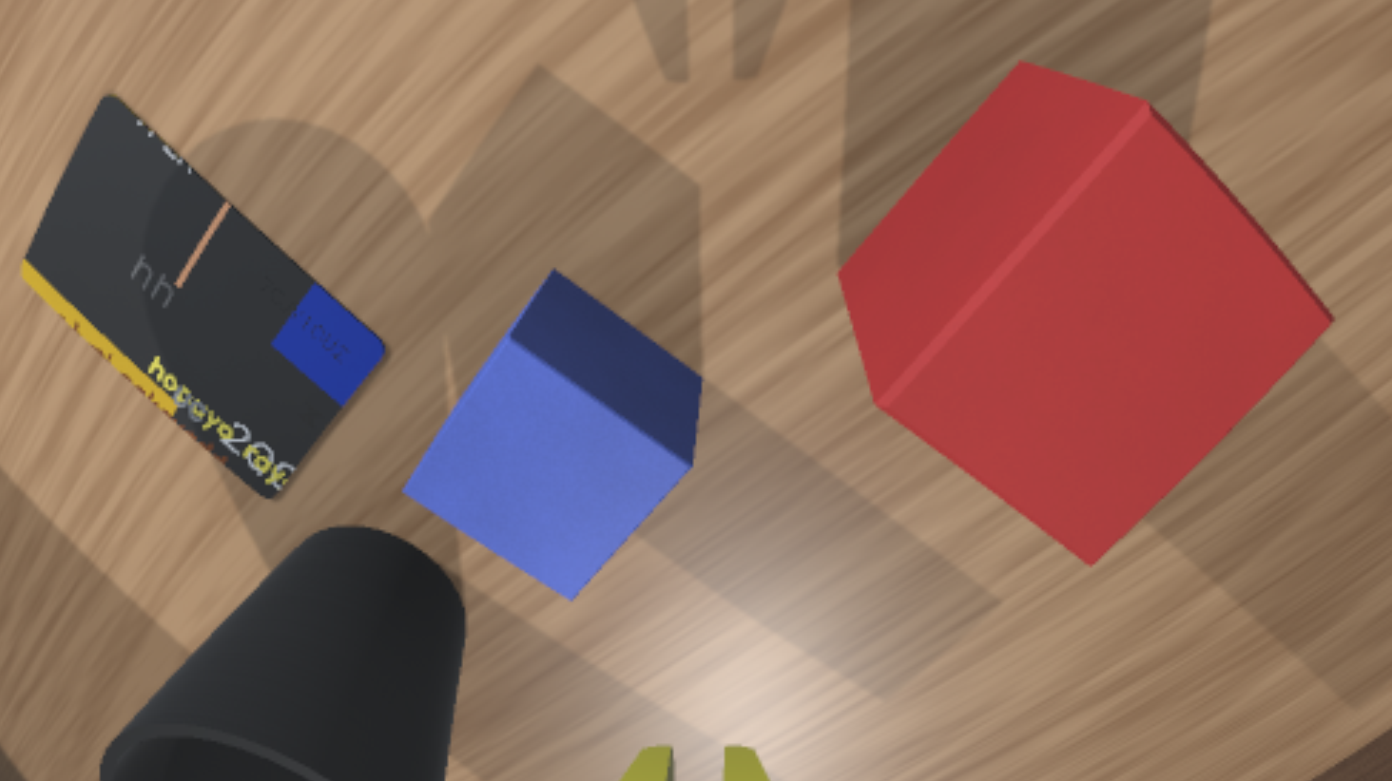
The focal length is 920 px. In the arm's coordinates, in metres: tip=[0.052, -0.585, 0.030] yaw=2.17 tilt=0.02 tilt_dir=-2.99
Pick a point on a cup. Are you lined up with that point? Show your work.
Cup: at (326, 711)
Going straight down, the gripper lands at: (715, 480)
Offset right in the picture ≈ -0.066 m
Offset up in the picture ≈ -0.008 m
Picture right, in the arm's axes = (cos(yaw), sin(yaw)) = (cos(2.17), sin(2.17)) = (-0.564, 0.826)
Picture up, in the arm's axes = (-sin(yaw), cos(yaw)) = (-0.826, -0.564)
Move = offset right · picture right + offset up · picture up = -0.066 · (-0.564, 0.826) + (-0.008) · (-0.826, -0.564) = (0.044, -0.050) m
Target = tip + move = (0.052, -0.585) + (0.044, -0.050) = (0.096, -0.635) m
Length of the move = √(0.044² + (-0.050)²) = 0.067 m
Lined up (within 0.02 m)? 0.067 ≥ 0.02, so no
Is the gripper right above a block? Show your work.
Block: at (563, 440)
Going straight down, the gripper lands at: (715, 480)
Offset right in the picture ≈ -0.022 m
Offset up in the picture ≈ 0.030 m
Picture right, in the arm's axes = (cos(yaw), sin(yaw)) = (cos(2.17), sin(2.17)) = (-0.564, 0.826)
Picture up, in the arm's axes = (-sin(yaw), cos(yaw)) = (-0.826, -0.564)
Move = offset right · picture right + offset up · picture up = -0.022 · (-0.564, 0.826) + 0.030 · (-0.826, -0.564) = (-0.012, -0.035) m
Target = tip + move = (0.052, -0.585) + (-0.012, -0.035) = (0.040, -0.620) m
Length of the move = √((-0.012)² + (-0.035)²) = 0.037 m
Lined up (within 0.02 m)? 0.037 ≥ 0.02, so no
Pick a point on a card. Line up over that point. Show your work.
Card: at (195, 300)
Going straight down, the gripper lands at: (715, 480)
Offset right in the picture ≈ -0.110 m
Offset up in the picture ≈ 0.048 m
Picture right, in the arm's axes = (cos(yaw), sin(yaw)) = (cos(2.17), sin(2.17)) = (-0.564, 0.826)
Picture up, in the arm's axes = (-sin(yaw), cos(yaw)) = (-0.826, -0.564)
Move = offset right · picture right + offset up · picture up = -0.110 · (-0.564, 0.826) + 0.048 · (-0.826, -0.564) = (0.022, -0.118) m
Target = tip + move = (0.052, -0.585) + (0.022, -0.118) = (0.074, -0.703) m
Length of the move = √(0.022² + (-0.118)²) = 0.120 m
Already lined up (within 0.02 m)? 0.120 ≥ 0.02, so no
